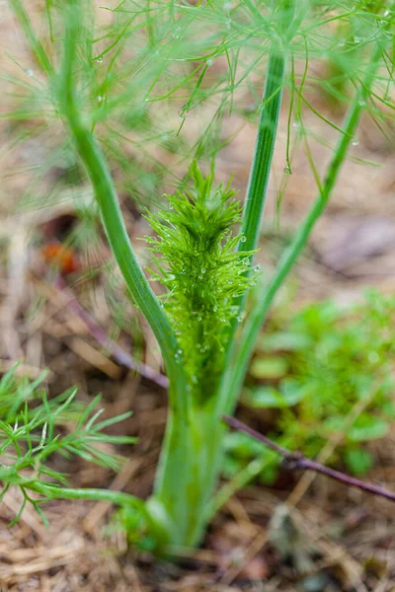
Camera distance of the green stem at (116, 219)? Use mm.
~250 mm
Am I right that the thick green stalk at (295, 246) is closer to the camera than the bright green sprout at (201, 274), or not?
no
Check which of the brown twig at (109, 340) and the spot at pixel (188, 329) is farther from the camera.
the brown twig at (109, 340)
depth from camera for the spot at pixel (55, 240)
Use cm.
~42.6 cm
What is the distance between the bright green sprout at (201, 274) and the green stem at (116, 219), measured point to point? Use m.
~0.031 m
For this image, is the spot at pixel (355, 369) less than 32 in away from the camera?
yes
